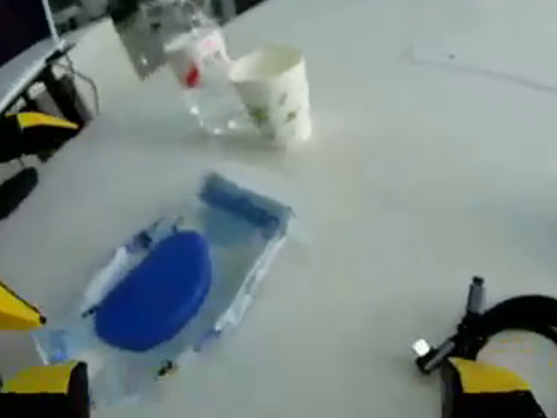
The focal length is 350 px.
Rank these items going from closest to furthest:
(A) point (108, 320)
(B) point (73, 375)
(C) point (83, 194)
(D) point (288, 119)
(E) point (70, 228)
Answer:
(B) point (73, 375) < (A) point (108, 320) < (D) point (288, 119) < (E) point (70, 228) < (C) point (83, 194)

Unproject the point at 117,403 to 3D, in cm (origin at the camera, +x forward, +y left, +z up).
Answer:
(18.2, 10.1, -12.4)

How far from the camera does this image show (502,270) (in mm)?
193

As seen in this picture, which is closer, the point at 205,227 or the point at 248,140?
the point at 205,227

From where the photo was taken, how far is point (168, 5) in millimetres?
282

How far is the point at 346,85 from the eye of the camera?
388mm

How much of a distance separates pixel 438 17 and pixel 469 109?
30.6 cm

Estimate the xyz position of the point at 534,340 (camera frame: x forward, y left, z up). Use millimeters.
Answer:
(155, -150, -75)

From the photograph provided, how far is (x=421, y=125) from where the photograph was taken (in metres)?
0.308

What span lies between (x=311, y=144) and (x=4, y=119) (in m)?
0.261

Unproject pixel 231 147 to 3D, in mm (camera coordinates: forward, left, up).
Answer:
(356, 47, 63)

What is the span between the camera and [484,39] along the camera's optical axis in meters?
0.413

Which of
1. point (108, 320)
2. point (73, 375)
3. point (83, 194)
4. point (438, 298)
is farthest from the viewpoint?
point (83, 194)

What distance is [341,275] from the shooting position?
224 mm

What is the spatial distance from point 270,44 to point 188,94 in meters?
0.264

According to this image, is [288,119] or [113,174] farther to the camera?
[113,174]

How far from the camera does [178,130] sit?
41.4 cm

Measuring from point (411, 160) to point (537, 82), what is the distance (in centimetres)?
23.0

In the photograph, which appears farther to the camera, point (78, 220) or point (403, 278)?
point (78, 220)

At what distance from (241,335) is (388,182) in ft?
0.524

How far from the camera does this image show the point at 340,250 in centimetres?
23.8

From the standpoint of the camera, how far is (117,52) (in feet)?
5.633

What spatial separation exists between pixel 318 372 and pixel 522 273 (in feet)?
0.474
